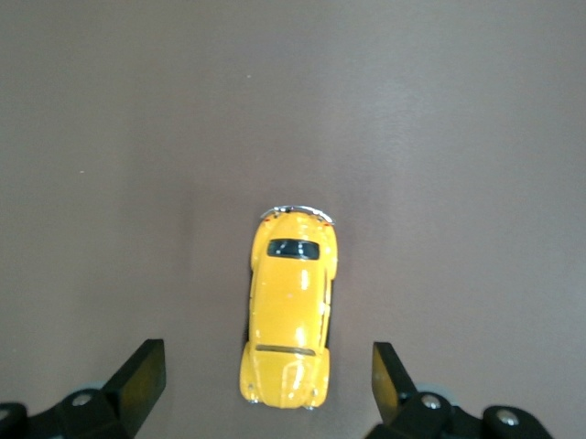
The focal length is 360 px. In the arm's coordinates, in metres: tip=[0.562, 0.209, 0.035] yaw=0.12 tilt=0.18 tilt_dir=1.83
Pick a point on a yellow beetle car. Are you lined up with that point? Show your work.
Yellow beetle car: at (294, 256)
Where the gripper would land: (273, 345)
Offset right in the picture ≈ 0.010 m
Offset up in the picture ≈ 0.043 m
Picture right, in the arm's axes = (cos(yaw), sin(yaw)) = (cos(0.12), sin(0.12)) = (0.993, 0.120)
Picture up, in the arm's axes = (-sin(yaw), cos(yaw)) = (-0.120, 0.993)
Move = offset right × picture right + offset up × picture up = 0.010 × (0.993, 0.120) + 0.043 × (-0.120, 0.993) = (0.005, 0.044) m
New position = tip + move = (0.562, 0.209) + (0.005, 0.044) = (0.567, 0.253) m
Distance to move = √(0.005² + 0.044²) = 0.044 m
Lined up (within 0.02 m)? 0.044 ≥ 0.02, so no
